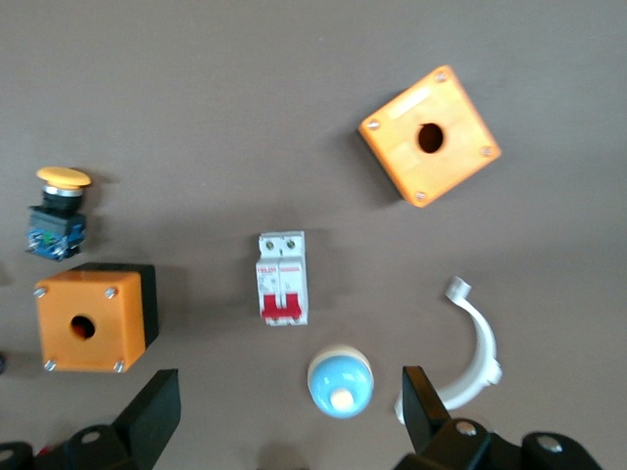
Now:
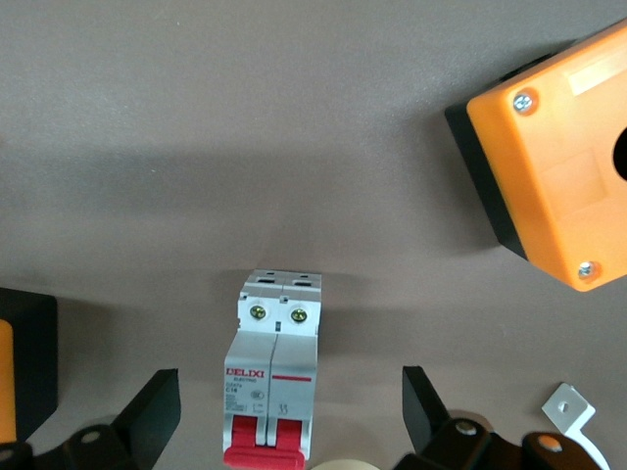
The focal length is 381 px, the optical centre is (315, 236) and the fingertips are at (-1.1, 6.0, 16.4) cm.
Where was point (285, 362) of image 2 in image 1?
[286, 263]
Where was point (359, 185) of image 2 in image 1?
[316, 178]
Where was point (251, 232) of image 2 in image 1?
[261, 212]
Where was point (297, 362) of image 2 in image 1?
[291, 262]
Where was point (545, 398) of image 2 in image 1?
[445, 287]
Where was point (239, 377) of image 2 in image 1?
[264, 273]
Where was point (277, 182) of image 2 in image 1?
[272, 181]
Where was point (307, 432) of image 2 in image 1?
[300, 298]
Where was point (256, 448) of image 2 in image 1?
[277, 310]
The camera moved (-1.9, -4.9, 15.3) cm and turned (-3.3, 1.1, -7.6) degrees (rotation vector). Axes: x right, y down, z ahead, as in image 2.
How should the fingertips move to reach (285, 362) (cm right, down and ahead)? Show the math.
In image 1: (286, 263)
Lens distortion: small
With the camera's turn undone = (286, 263) rotated by (3.3, -1.1, 7.6) degrees = (277, 237)
Disparity in y = 237 - 362 = -125 px
Pixels from centre = 237 - 236 = 1 px
Depth = (focal length * move down - pixels from centre * move ahead) / disparity = (381 * (-4.9) - 1 * 15.3) / (-125) = (-1866.9 - 15.3) / (-125) = -1882.2 / (-125) = 15.1 cm
Right of the camera = (x - centre x) * depth / focal length = (285 - 315) * 15.1 / 381 = -1.2 cm
Down from the camera = (y - centre y) * depth / focal length = (362 - 236) * 15.1 / 381 = 5.0 cm
Offset = (right, down, depth) - fingertips = (-1.2, 5.0, 15.1) - (-1.1, 6.0, 16.4) = (-0.1, -1.0, -1.3) cm
Between the fingers? maybe
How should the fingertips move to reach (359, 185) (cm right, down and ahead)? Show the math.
In image 1: (316, 178)
Lens distortion: small
With the camera's turn undone = (316, 178) rotated by (3.3, -1.1, 7.6) degrees = (318, 156)
Disparity in x = 318 - 359 = -41 px
Pixels from centre = 318 - 315 = 3 px
Depth = (focal length * move right - pixels from centre * move ahead) / disparity = (381 * (-1.9) - 3 * 15.3) / (-41) = (-723.9 - 45.9) / (-41) = -769.8 / (-41) = 18.8 cm
Right of the camera = (x - centre x) * depth / focal length = (359 - 315) * 18.8 / 381 = 2.2 cm
Down from the camera = (y - centre y) * depth / focal length = (185 - 236) * 18.8 / 381 = -2.5 cm
Offset = (right, down, depth) - fingertips = (2.2, -2.5, 18.8) - (-1.1, 6.0, 16.4) = (3.3, -8.5, 2.4) cm
Between the fingers? no
